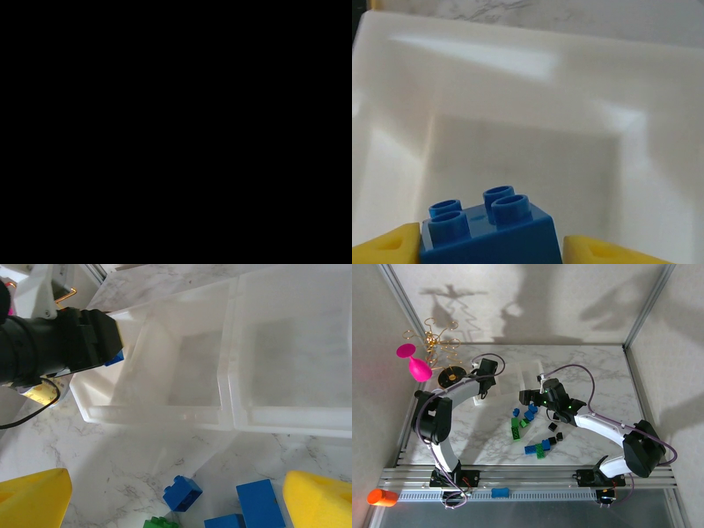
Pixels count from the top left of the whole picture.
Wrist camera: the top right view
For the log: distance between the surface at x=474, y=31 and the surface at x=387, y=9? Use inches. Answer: About 4.7 in.
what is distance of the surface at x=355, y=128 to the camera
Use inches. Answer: About 4.1 in.
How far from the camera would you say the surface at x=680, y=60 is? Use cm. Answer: 11.6 cm, roughly.
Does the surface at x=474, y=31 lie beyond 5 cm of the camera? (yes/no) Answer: Yes.
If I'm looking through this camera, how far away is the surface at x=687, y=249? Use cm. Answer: 11.2 cm.
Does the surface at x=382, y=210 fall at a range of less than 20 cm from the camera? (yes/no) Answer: Yes.
